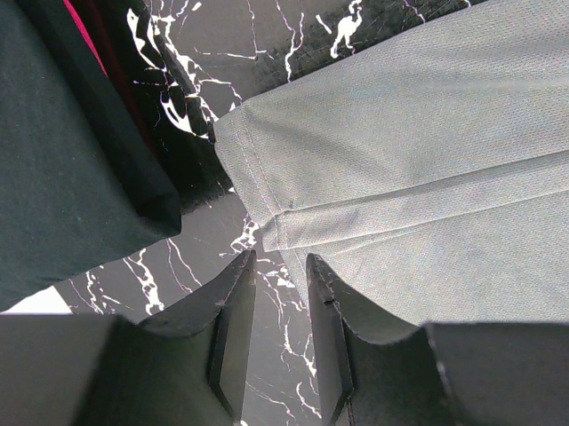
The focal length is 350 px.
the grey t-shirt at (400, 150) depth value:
7.3 inches
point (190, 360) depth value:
1.9 inches
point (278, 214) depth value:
8.4 inches
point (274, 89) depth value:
7.5 inches
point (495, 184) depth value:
6.9 inches
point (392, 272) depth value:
8.7 inches
